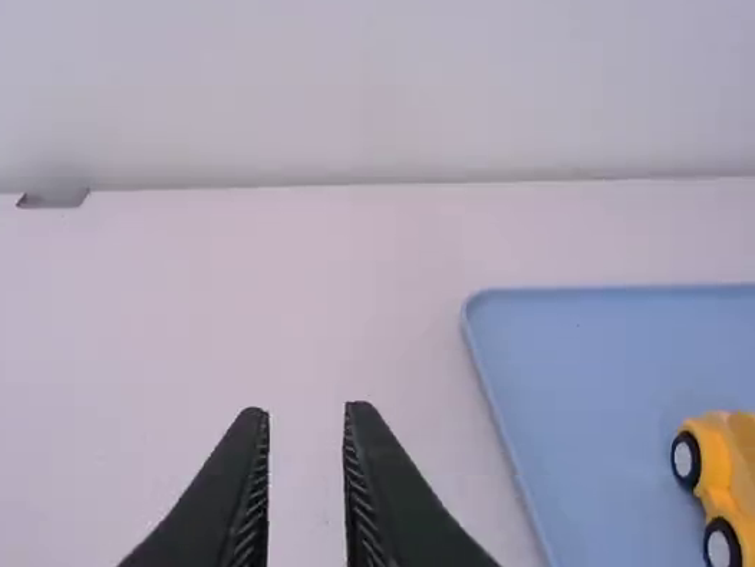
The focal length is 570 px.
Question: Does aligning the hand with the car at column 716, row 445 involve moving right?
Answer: yes

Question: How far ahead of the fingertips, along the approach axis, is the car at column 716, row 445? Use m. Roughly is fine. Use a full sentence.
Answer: Looking down the gripper's axis, the fingertips are behind the car at column 716, row 445 by 0.13 m.

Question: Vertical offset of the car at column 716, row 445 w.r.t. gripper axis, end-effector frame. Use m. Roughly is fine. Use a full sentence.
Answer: The up/down offset of the car at column 716, row 445 from the tool axis, in the gripper frame, is 0.15 m down.

